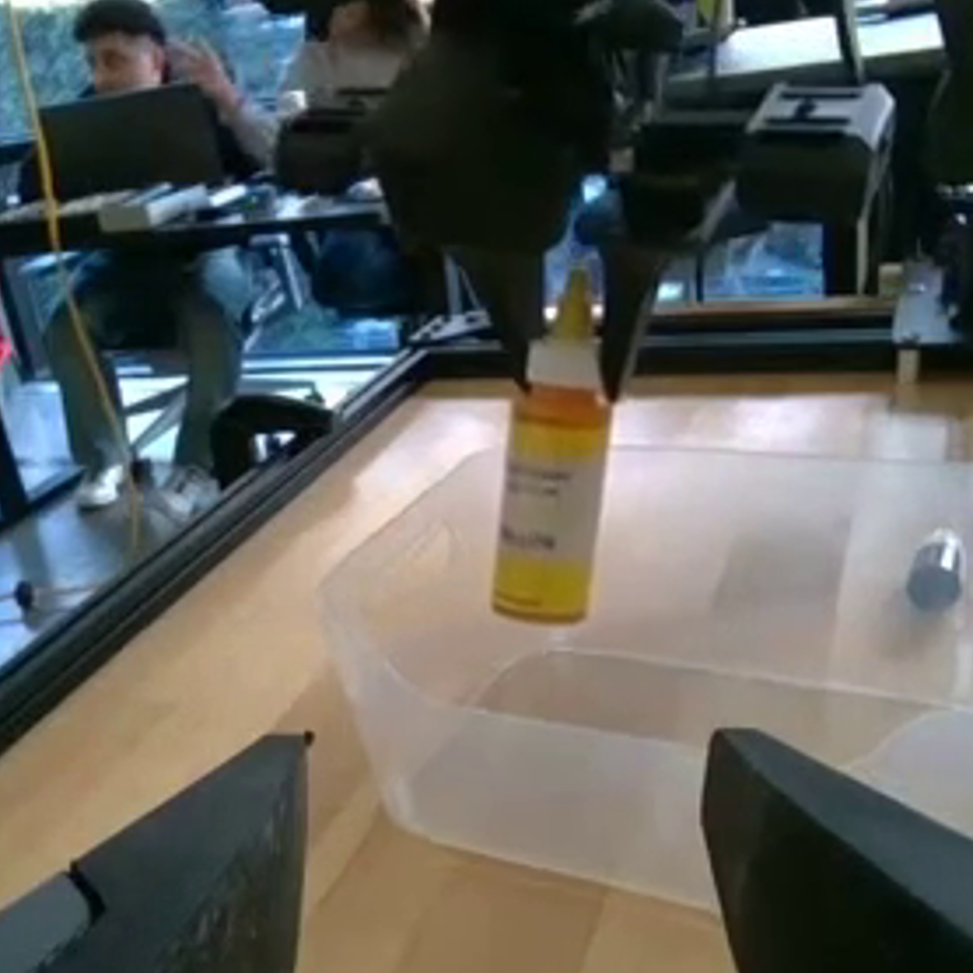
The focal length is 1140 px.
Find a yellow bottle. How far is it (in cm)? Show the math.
Location: (558, 435)
Endpoints: (508, 438), (605, 450)
Span in pixels = sqrt((605 - 508)^2 + (450 - 438)^2) = 98 px
Physical span: about 3.3 cm
Distance from the camera = focal length * physical span / span in pixels = 1140 * 3.3 / 98 = 38.4 cm
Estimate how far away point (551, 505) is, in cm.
38.6
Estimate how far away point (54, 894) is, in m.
0.074
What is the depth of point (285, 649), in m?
0.474
